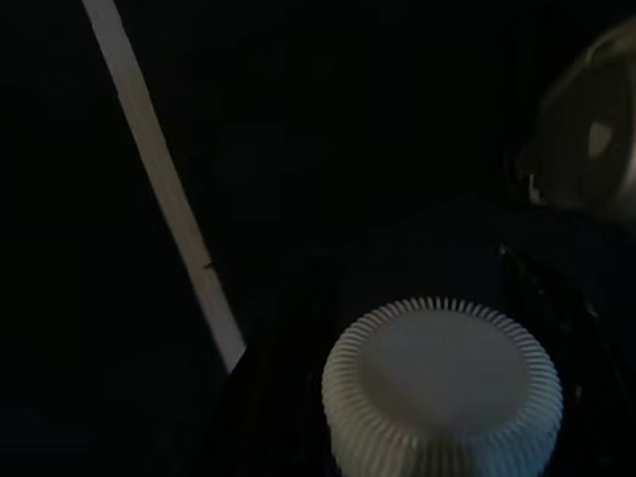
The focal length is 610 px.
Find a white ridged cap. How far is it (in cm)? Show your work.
Pixel: (443, 394)
Edges: (327, 419), (559, 419)
Apparent size = 559 − 327 = 232 px
Physical size ≈ 2.6 cm
Depth = focal length × physical size ÷ apparent size = 610 × 2.6 ÷ 232 = 6.8 cm
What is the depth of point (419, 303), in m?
0.081
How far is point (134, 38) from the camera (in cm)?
58.1
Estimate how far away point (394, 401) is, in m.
0.067
